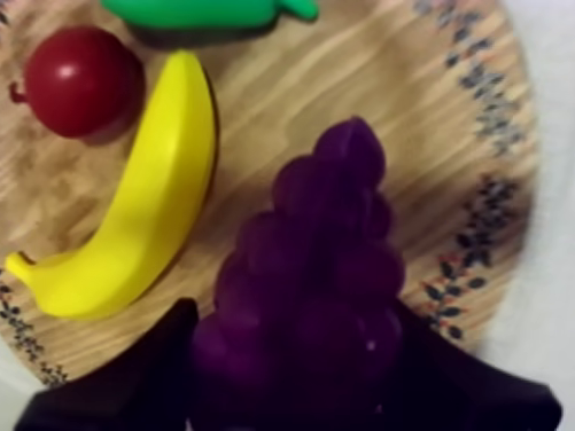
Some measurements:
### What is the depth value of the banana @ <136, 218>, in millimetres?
171 mm.

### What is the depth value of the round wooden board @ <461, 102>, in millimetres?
171 mm.

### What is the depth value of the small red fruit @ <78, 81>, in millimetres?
158 mm.

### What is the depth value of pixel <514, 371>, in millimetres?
194 mm.

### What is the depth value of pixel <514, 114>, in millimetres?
165 mm.

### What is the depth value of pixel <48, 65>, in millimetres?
154 mm.

